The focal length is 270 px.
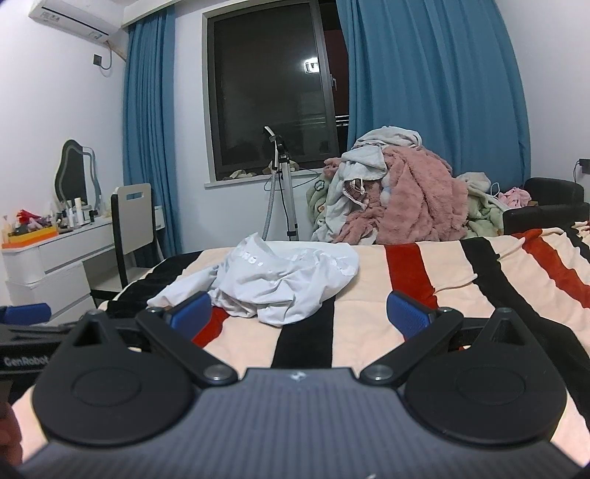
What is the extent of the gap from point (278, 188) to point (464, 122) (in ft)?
4.409

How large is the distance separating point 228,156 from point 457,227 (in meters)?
1.592

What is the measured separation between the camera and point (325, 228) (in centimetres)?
138.6

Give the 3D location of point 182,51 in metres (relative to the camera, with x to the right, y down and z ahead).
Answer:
(-0.931, -1.416, 1.701)

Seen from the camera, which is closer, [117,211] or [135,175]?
[117,211]

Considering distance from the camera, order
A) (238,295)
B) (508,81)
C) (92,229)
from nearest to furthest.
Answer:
(238,295), (92,229), (508,81)

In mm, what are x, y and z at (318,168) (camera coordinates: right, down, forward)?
(127, -415, 1837)

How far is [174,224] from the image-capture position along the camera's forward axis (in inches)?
75.05

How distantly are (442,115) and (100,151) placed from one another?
2403mm

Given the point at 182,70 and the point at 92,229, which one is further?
the point at 182,70

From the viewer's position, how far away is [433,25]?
4.444ft

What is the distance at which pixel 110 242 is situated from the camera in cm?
126.8

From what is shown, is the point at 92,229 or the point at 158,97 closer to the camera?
the point at 92,229

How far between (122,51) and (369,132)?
2.111 metres

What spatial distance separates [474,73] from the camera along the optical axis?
1.413 meters

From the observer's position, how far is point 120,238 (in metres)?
1.164

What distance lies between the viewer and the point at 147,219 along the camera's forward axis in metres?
1.397

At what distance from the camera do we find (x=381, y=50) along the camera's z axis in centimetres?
148.9

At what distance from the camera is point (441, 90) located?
59.39 inches

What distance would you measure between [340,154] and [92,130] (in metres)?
1.800

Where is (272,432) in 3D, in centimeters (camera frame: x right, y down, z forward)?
(-0.5, 3.9, 4.1)

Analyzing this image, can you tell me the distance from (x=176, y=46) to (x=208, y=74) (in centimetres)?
43.4

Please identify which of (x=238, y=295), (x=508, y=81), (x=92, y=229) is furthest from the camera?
(x=508, y=81)
